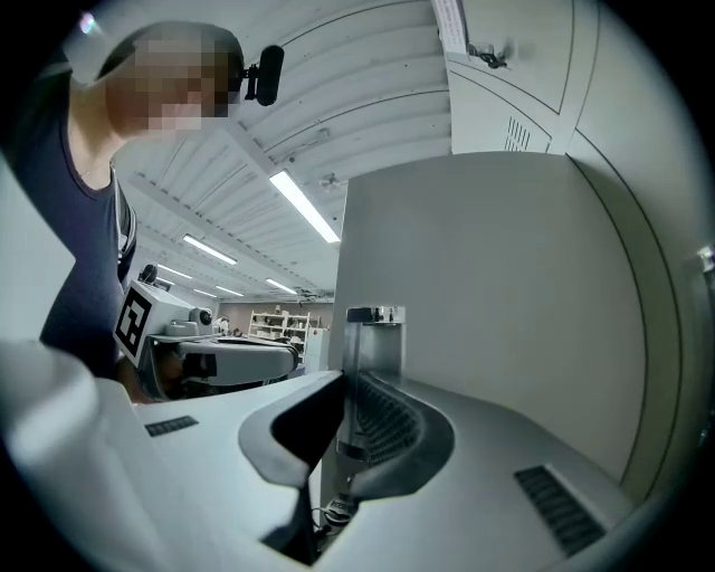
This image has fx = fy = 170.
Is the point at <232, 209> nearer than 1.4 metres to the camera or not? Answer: no
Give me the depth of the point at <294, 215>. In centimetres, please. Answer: approximately 228.4 centimetres
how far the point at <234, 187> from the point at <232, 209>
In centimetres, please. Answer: approximately 48.6 centimetres
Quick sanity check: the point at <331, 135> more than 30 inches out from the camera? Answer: yes
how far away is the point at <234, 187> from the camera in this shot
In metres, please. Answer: approximately 1.742 metres
